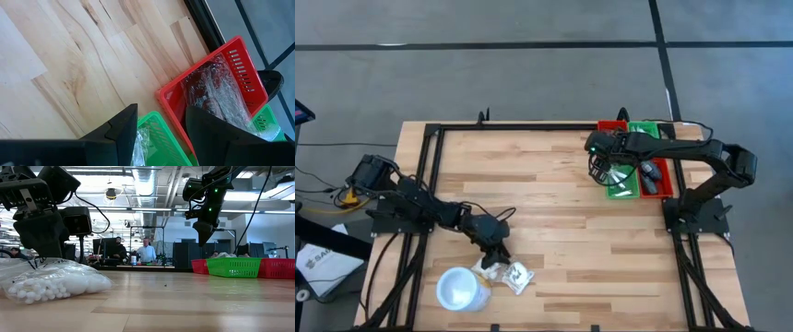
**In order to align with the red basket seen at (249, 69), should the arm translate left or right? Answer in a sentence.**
To line up with the red basket seen at (249, 69), the gripper must shift right.

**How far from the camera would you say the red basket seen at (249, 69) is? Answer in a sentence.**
The z-distance from the camera to the red basket seen at (249, 69) is 226 mm.

